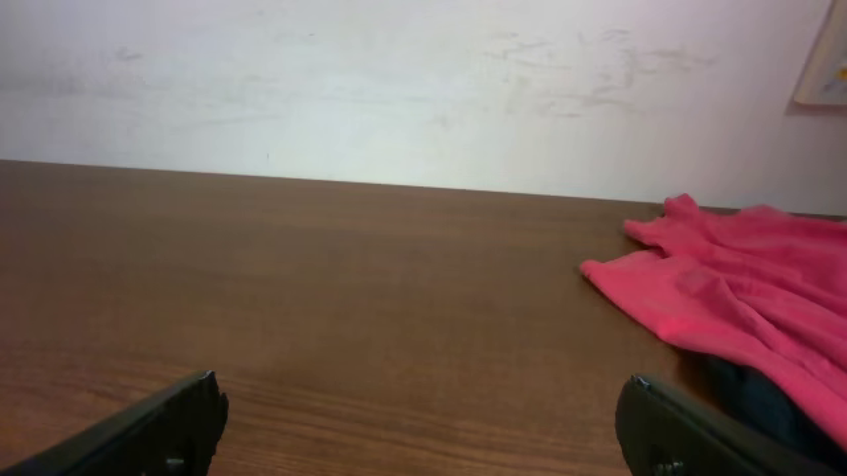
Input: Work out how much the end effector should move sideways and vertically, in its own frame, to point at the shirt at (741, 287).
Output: Right by 10.8in and down by 4.7in.
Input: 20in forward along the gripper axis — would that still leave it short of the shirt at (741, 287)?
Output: No.
